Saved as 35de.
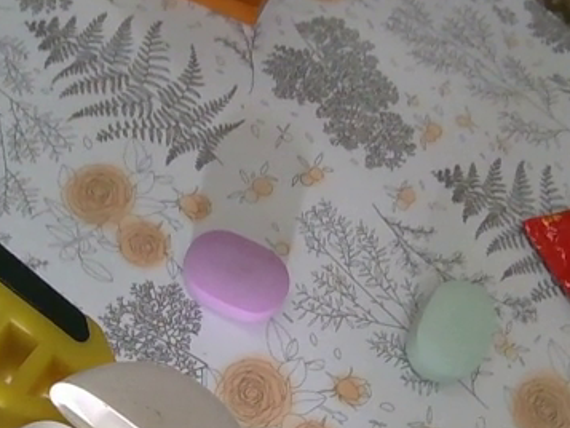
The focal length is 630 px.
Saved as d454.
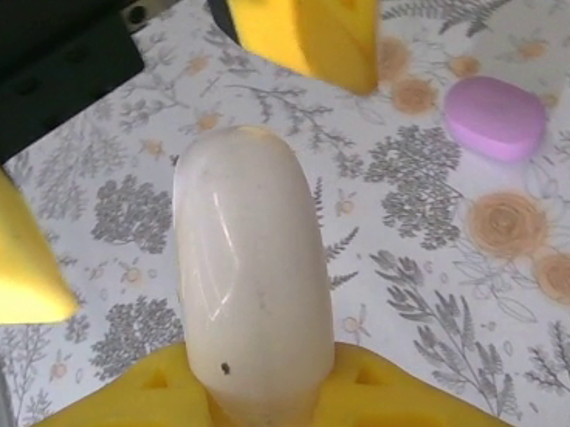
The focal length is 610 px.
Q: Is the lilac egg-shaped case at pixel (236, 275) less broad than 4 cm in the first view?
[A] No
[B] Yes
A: A
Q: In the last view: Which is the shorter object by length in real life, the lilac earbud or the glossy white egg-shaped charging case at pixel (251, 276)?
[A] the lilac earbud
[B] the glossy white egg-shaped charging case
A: B
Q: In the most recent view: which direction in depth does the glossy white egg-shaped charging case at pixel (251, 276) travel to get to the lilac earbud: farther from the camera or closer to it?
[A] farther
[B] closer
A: A
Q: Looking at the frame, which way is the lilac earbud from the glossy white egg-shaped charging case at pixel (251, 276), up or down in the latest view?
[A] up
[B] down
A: A
